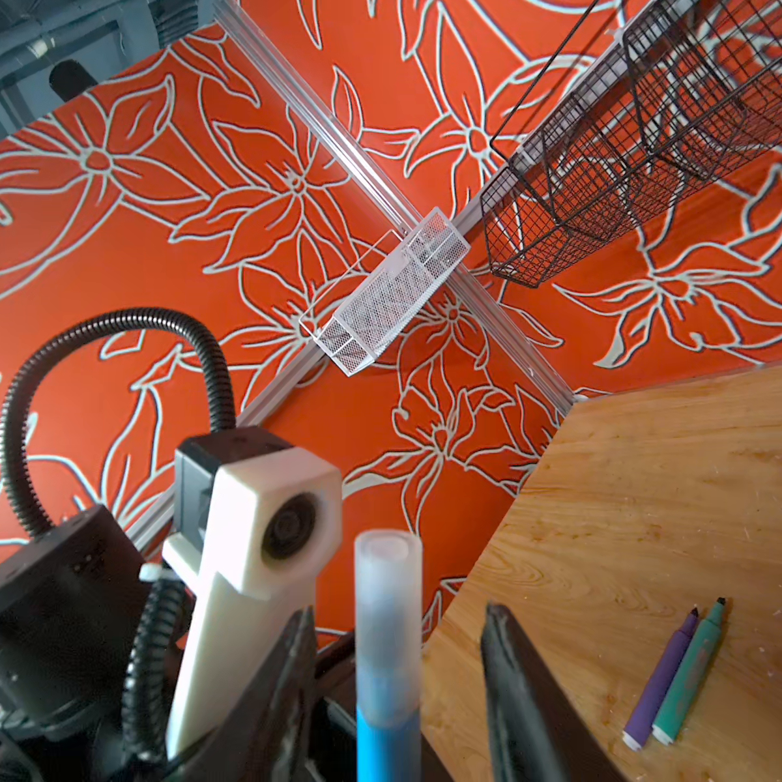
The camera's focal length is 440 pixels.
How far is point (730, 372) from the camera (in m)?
0.61
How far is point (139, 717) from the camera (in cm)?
13.0
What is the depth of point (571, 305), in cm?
73.8
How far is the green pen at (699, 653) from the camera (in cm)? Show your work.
Physical span ≈ 12.3 cm
Opposite edges: (659, 740), (725, 599)
Apparent span = √((725 - 659)² + (740 - 599)²) = 156 px
Distance from the camera = focal length × physical span / apparent span = 440 × 12.3 / 156 = 34.7 cm
